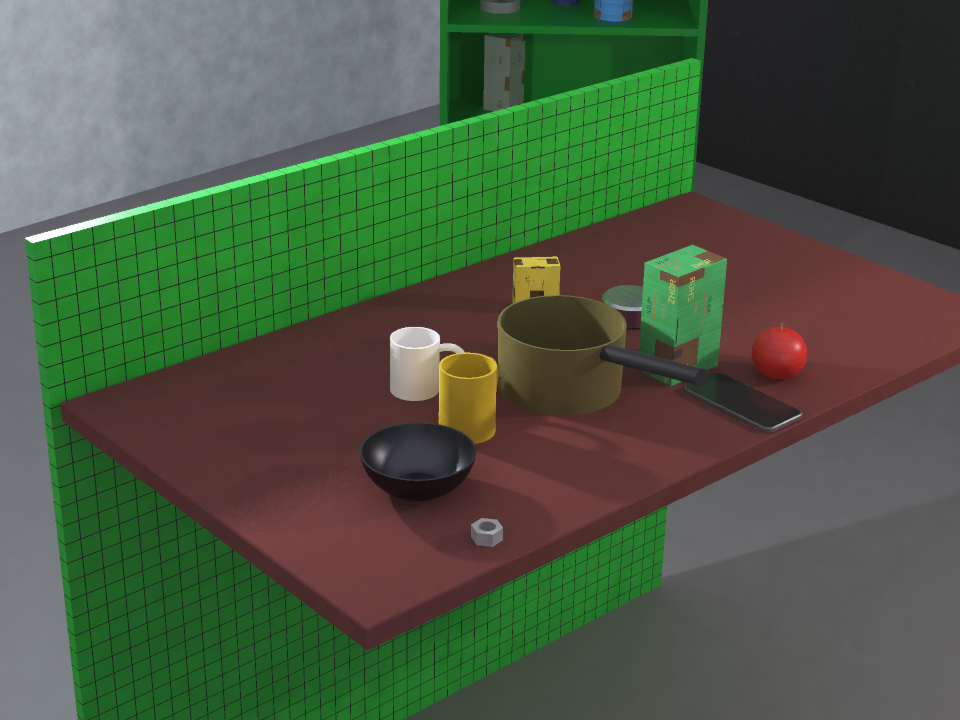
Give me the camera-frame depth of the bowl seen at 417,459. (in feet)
7.0
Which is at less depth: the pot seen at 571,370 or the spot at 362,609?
spot at 362,609
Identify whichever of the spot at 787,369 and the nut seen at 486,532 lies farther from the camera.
spot at 787,369
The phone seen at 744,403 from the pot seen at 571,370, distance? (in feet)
0.8
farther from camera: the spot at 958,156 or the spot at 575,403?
spot at 958,156
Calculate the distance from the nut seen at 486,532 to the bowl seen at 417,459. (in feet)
0.6
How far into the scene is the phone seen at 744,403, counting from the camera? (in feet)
7.5
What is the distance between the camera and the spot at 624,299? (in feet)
8.3
